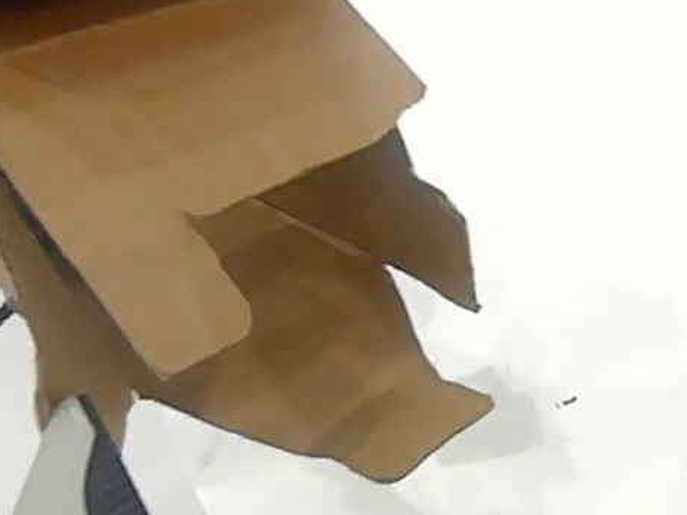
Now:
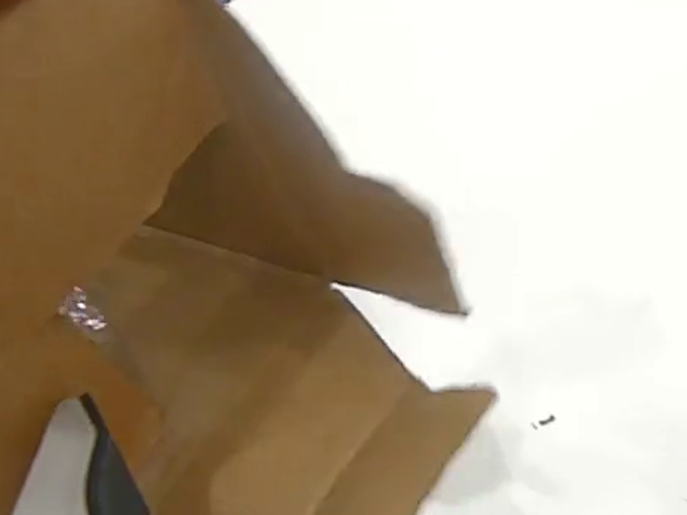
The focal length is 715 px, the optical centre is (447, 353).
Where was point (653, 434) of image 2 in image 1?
[670, 420]
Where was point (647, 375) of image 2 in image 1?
[668, 367]
